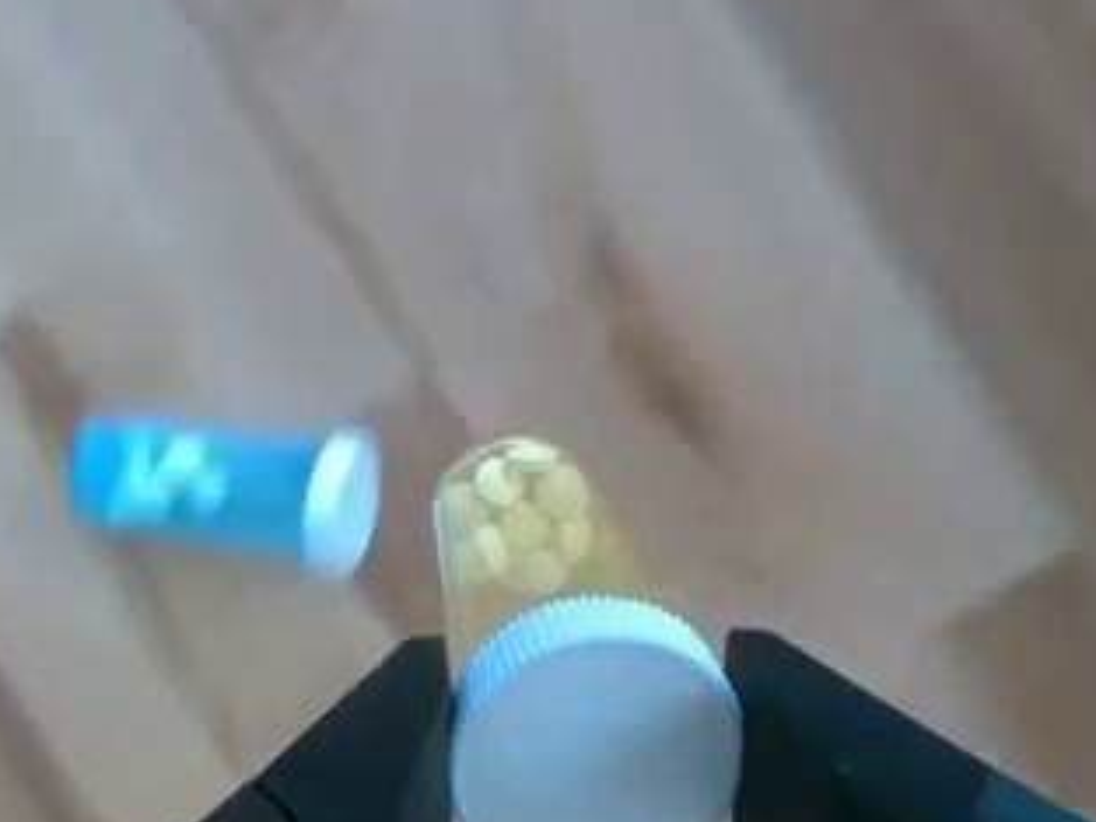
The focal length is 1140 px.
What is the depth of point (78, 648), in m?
0.269
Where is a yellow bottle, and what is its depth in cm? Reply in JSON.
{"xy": [519, 522], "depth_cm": 15.6}
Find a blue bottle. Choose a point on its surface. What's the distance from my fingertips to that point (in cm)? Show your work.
Where the fingertips would meet: pixel (598, 681), depth ≈ 10.9 cm
Blue bottle: pixel (222, 487), depth ≈ 24.0 cm
Forward = object depth - fingertip depth = 24.0 - 10.9 = 13.1 cm
Right of the fingertips ≈ -6.7 cm
Down from the fingertips ≈ -1.8 cm
Straight-line distance = √(forward² + right² + down²) = √(13.1² + (-6.7)² + (-1.8)²) = 14.8 cm
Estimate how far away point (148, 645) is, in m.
0.266
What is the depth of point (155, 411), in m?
0.258
